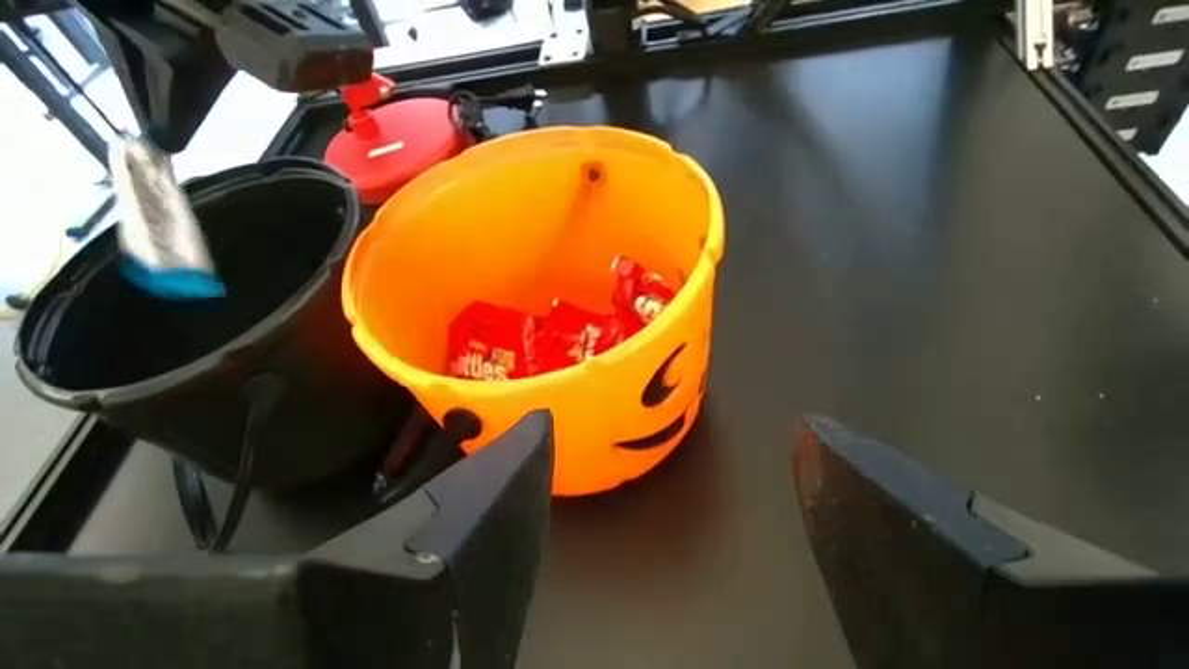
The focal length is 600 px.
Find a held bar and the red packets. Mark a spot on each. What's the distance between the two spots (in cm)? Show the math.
Held bar: at (162, 212), depth ~ 27.3 cm
Red packets: at (556, 335), depth ~ 34.4 cm
Gap across the image ~ 18.4 cm
Depth gap = 34.4 - 27.3 = 7.1 cm
Total distance = sqrt(gap across the image**2 + depth gap**2) = sqrt(18.4**2 + 7.1**2) = 19.7 cm
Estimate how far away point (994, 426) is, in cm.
31.9
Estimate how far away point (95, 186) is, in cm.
252.9
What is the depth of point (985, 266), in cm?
38.7
